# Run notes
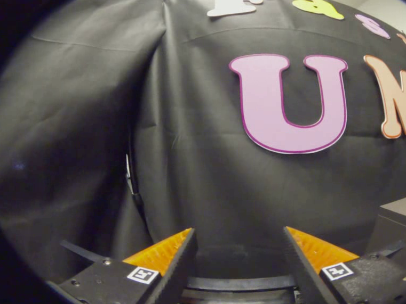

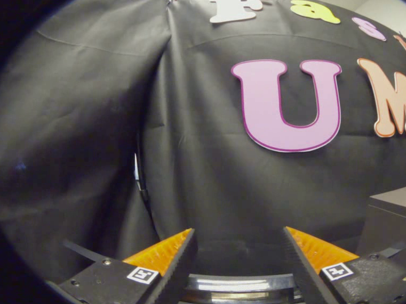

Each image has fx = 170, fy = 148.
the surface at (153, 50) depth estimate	42.4 cm
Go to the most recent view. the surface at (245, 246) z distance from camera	43.0 cm
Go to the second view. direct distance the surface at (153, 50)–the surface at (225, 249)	71.0 cm
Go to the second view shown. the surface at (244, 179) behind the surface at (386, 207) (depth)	31.7 cm
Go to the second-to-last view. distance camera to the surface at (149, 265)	8.2 cm
